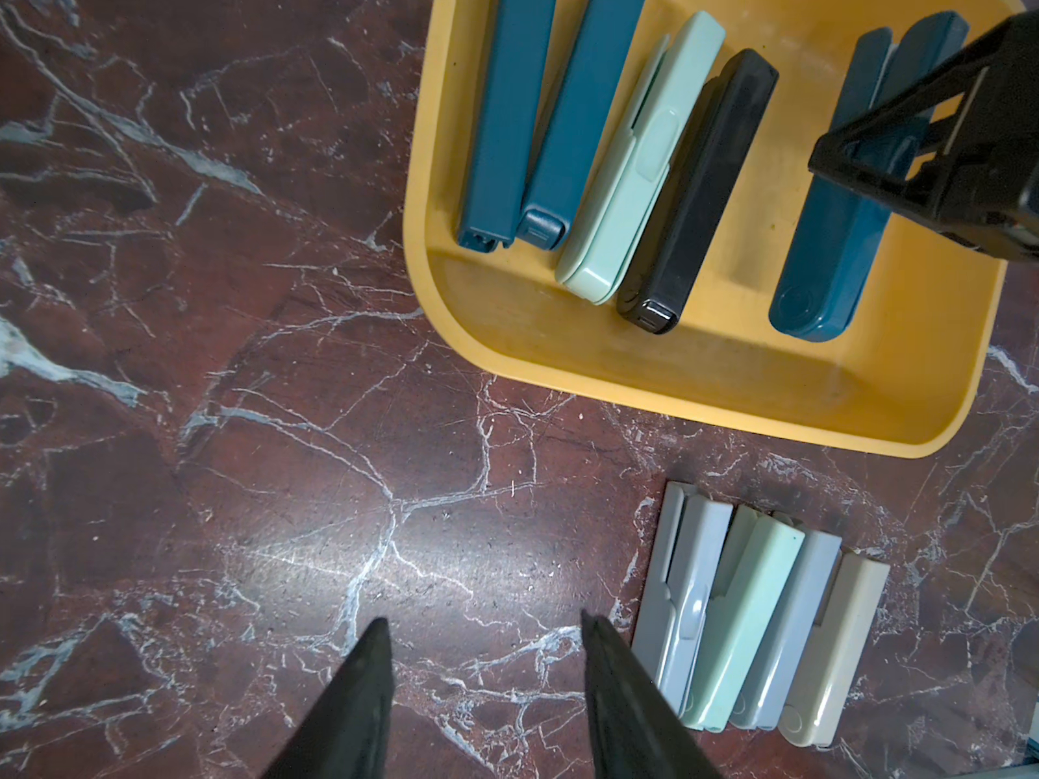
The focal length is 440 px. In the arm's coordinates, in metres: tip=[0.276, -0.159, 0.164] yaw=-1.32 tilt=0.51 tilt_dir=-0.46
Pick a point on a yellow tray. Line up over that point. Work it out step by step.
Yellow tray: at (876, 391)
Going straight down, the gripper lands at: (393, 463)
Gap right in the picture ≈ 0.329 m
Gap up in the picture ≈ 0.027 m
Picture right, in the arm's axes = (cos(yaw), sin(yaw)) = (cos(-1.32), sin(-1.32)) = (0.248, -0.969)
Picture up, in the arm's axes = (-sin(yaw), cos(yaw)) = (0.969, 0.248)
Move = gap right × picture right + gap up × picture up = 0.329 × (0.248, -0.969) + 0.027 × (0.969, 0.248) = (0.108, -0.312) m
New position = tip + move = (0.276, -0.159) + (0.108, -0.312) = (0.384, -0.471) m
Distance to move = √(0.108² + (-0.312)²) = 0.330 m
Lined up before moving (within 0.02 m)? 0.330 ≥ 0.02, so no
